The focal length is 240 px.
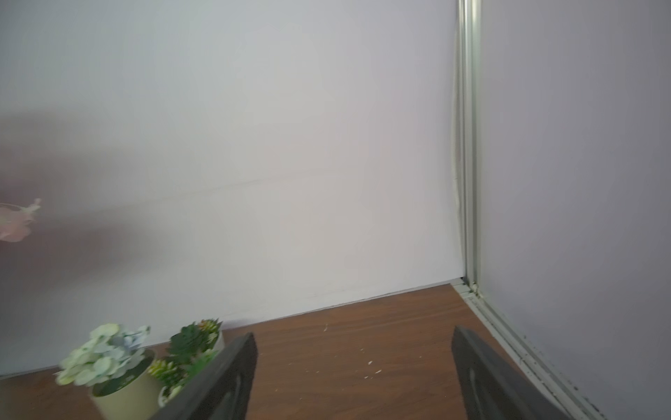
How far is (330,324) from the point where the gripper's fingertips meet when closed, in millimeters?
445

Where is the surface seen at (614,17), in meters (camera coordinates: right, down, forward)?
(0.261, -0.177, 0.229)

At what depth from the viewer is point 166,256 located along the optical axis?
1.675 feet

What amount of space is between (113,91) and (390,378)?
66.9 cm

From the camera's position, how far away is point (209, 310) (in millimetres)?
547

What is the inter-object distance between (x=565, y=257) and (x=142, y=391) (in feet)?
2.12

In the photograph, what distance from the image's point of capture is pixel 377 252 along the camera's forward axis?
1.784ft

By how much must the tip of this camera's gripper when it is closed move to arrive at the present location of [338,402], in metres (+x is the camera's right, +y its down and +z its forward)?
(-0.013, 0.214, 0.254)

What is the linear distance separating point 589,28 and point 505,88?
0.400 feet

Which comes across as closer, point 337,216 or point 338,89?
point 338,89

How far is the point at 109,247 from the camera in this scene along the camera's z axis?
0.50m

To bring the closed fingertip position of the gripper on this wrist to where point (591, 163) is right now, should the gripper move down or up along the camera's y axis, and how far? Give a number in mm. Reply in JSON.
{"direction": "up", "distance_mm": 102}

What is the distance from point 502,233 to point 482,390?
1.416 feet

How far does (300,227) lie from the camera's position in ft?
1.70

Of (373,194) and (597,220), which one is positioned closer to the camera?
(597,220)

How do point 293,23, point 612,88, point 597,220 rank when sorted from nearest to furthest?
point 612,88 < point 597,220 < point 293,23

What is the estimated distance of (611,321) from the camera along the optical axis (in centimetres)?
27.4

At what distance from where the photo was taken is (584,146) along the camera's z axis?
27.3 cm

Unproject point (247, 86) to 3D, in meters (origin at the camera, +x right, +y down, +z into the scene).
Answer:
(-0.188, -0.219, 0.442)

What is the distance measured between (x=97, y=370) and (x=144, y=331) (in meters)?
0.06

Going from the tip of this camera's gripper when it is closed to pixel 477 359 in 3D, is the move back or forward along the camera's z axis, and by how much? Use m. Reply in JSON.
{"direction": "back", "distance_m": 0.018}

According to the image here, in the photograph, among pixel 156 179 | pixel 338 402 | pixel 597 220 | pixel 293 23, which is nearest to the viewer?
pixel 597 220

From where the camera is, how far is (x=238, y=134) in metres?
0.46

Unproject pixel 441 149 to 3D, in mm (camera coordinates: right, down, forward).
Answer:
(202, -124, 504)

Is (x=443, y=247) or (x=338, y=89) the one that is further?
(x=443, y=247)

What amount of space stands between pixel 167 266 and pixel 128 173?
0.19m

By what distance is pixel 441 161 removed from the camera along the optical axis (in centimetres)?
51.0
